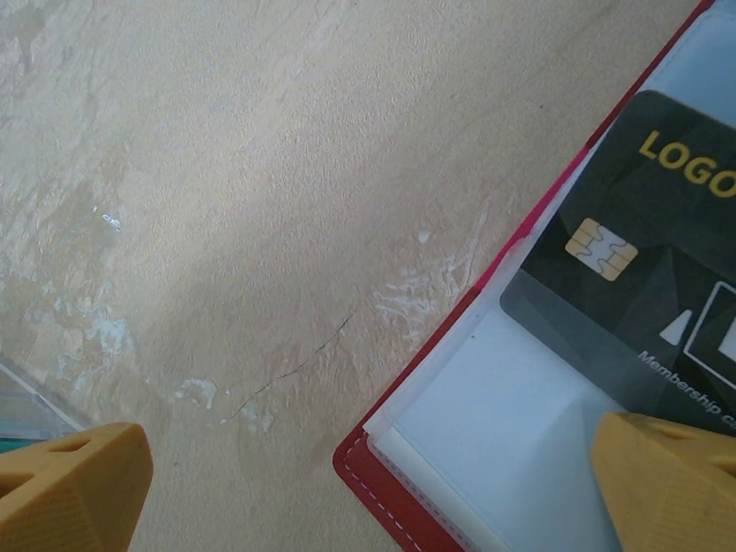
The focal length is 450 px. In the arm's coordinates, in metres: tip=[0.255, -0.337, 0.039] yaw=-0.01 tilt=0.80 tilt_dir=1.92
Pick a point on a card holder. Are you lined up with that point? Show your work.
Card holder: at (483, 437)
Spot straight below the gripper: (388, 432)
Error right in the image ~ 0.022 m
Error up in the image ~ -0.001 m
Image right, in the arm's axes = (cos(yaw), sin(yaw)) = (cos(-0.01), sin(-0.01)) = (1.000, -0.010)
Image up, in the arm's axes = (-sin(yaw), cos(yaw)) = (0.010, 1.000)
Move = error right * image right + error up * image up = 0.022 * (1.000, -0.010) + (-0.001) * (0.010, 1.000) = (0.022, -0.001) m
Target = tip + move = (0.255, -0.337) + (0.022, -0.001) = (0.277, -0.338) m
Length of the move = sqrt(0.022**2 + (-0.001)**2) = 0.022 m
Lined up (within 0.02 m)? 0.022 >= 0.02, so no
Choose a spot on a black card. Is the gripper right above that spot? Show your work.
Black card: at (656, 265)
Spot straight below the gripper: (388, 432)
Error right in the image ~ 0.059 m
Error up in the image ~ 0.034 m
Image right, in the arm's axes = (cos(yaw), sin(yaw)) = (cos(-0.01), sin(-0.01)) = (1.000, -0.010)
Image up, in the arm's axes = (-sin(yaw), cos(yaw)) = (0.010, 1.000)
Move = error right * image right + error up * image up = 0.059 * (1.000, -0.010) + 0.034 * (0.010, 1.000) = (0.059, 0.033) m
Target = tip + move = (0.255, -0.337) + (0.059, 0.033) = (0.314, -0.304) m
Length of the move = sqrt(0.059**2 + 0.033**2) = 0.068 m
Lined up (within 0.02 m)? 0.068 >= 0.02, so no
